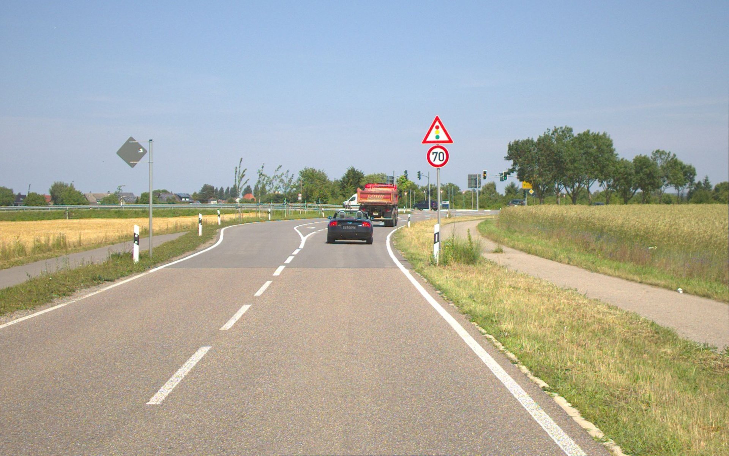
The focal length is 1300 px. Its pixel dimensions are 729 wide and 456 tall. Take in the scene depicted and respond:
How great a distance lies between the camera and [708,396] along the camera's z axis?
10.9 metres

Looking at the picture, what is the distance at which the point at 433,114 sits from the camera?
33.2 meters

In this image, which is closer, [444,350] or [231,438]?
[231,438]

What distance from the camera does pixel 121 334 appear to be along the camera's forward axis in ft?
48.9

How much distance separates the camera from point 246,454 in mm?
7856

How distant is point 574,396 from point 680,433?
6.07ft

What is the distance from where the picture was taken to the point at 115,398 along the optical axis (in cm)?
999

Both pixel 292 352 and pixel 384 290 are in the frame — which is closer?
pixel 292 352

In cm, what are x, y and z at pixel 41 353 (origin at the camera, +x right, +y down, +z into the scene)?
(-327, 131, 1324)

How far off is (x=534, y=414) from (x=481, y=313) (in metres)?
8.27

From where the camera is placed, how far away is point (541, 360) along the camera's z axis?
12.5 meters

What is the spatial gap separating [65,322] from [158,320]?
1.18m

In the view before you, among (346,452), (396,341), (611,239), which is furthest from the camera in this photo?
(611,239)

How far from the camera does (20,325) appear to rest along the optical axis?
16.4 meters

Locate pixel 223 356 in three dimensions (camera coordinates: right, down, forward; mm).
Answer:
(-1359, 1289, 12731)

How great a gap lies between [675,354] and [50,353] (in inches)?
280

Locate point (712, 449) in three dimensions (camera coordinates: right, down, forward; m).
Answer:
(2.21, 1.42, 8.20)

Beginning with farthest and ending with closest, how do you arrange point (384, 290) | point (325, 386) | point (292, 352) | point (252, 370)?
point (384, 290)
point (292, 352)
point (252, 370)
point (325, 386)

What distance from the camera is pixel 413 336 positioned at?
48.6 ft

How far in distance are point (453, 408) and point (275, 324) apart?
6.85 meters

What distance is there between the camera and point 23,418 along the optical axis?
9222mm

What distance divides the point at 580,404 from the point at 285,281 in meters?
15.4

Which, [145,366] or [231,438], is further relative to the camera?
[145,366]
